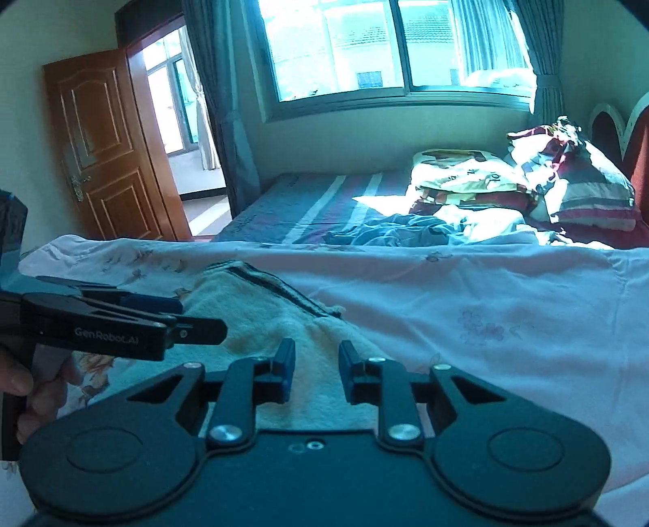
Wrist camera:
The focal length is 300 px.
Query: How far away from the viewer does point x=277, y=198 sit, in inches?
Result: 60.5 in
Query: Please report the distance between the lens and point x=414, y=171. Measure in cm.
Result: 125.6 cm
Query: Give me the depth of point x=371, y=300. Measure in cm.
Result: 28.6 cm
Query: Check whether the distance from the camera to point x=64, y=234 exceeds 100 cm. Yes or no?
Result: Yes
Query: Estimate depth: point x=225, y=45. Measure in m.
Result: 1.375 m
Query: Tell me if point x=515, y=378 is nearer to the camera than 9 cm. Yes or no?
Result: No
